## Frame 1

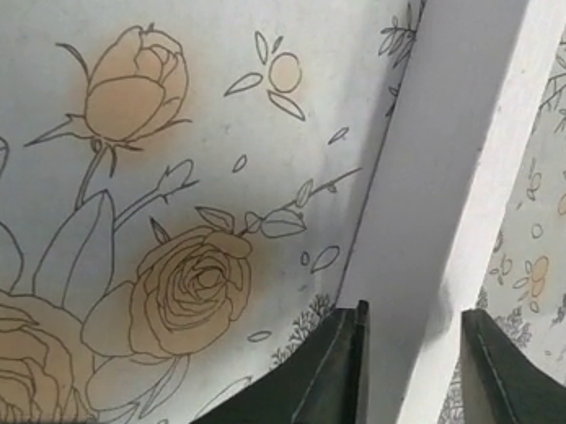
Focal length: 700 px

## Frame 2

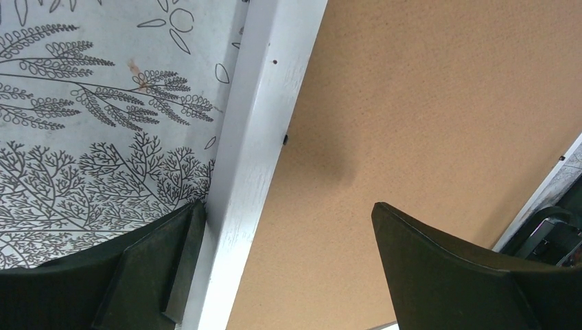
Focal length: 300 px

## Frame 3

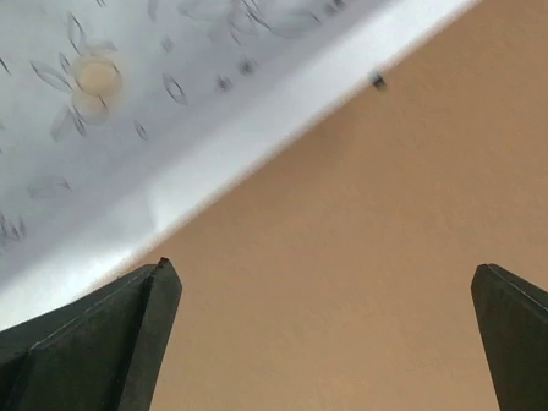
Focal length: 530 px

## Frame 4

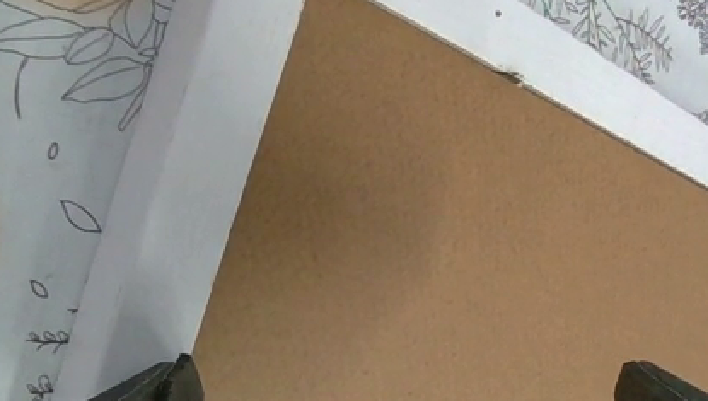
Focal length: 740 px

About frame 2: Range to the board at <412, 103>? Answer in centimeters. 16.8
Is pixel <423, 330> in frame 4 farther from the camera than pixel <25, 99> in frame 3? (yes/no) yes
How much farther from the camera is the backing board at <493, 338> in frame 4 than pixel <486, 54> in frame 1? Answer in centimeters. 6.3
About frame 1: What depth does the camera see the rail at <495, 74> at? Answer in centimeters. 13.9
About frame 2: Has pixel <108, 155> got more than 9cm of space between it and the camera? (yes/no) yes
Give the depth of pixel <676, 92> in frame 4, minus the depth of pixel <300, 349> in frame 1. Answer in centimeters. 14.3
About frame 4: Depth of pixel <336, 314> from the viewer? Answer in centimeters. 17.7
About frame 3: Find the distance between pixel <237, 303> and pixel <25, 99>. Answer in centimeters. 10.2
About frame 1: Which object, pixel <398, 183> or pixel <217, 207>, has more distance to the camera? pixel <398, 183>
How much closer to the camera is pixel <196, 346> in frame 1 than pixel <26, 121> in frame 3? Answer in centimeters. 2.6
